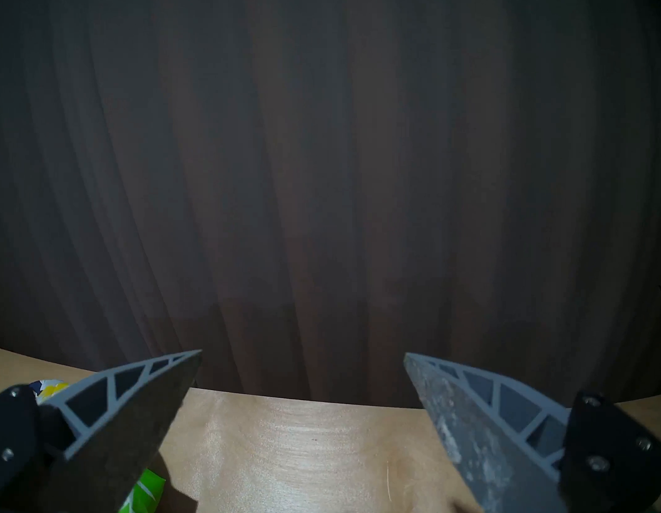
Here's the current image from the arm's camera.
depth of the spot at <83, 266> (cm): 97
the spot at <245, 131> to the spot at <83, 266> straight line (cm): 81
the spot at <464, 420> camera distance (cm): 8
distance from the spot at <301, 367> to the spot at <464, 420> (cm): 102
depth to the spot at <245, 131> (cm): 73
